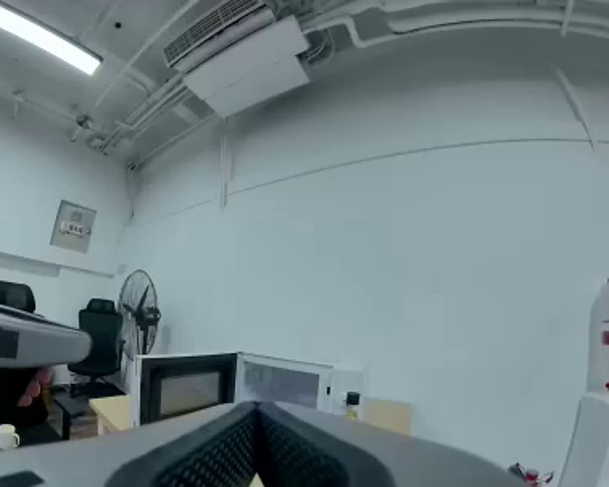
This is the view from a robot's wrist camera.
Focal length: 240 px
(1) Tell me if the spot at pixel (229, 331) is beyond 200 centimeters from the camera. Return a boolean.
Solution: false
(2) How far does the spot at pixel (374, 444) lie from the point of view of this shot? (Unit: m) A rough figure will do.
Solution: 0.06 meters
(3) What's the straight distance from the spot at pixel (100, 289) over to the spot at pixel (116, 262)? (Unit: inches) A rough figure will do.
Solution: 16 inches
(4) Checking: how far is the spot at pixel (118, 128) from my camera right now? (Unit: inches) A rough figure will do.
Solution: 87 inches
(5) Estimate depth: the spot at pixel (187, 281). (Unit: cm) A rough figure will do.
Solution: 191 centimeters
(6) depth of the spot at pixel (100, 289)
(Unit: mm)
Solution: 2248 millimeters
